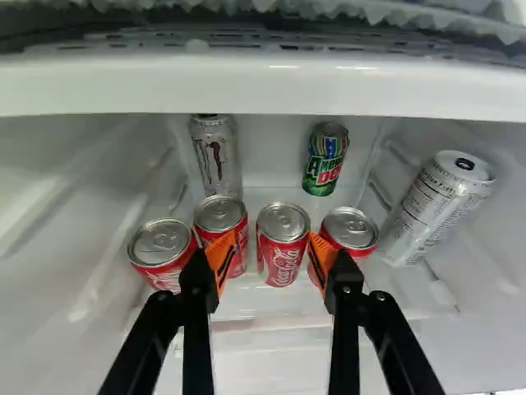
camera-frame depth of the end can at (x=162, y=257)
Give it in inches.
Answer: About 7 in.
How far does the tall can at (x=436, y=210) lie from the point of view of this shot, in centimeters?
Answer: Depth: 20 cm.
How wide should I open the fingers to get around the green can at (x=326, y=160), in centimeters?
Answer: Something like 6 cm.
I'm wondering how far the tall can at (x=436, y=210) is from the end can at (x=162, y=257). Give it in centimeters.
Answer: About 27 cm.
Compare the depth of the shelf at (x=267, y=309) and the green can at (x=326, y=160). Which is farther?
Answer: The green can is more distant.
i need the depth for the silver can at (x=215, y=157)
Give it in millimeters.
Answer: 273 mm from the camera.
